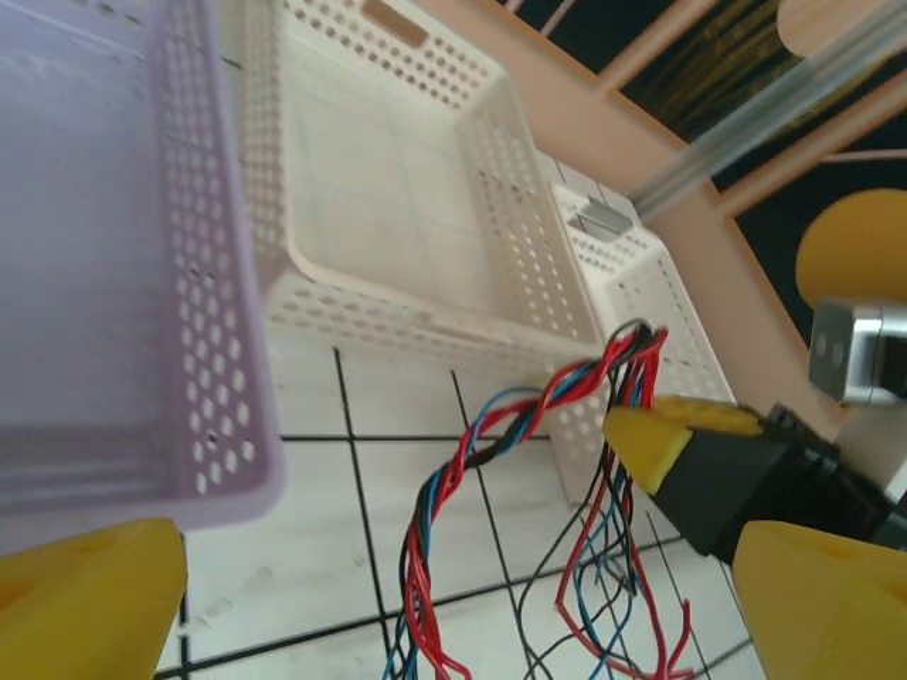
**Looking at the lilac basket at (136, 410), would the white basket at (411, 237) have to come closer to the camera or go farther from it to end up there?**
Closer.

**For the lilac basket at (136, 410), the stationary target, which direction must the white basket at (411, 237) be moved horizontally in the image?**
Left.

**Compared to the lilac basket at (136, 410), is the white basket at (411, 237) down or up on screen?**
Up.

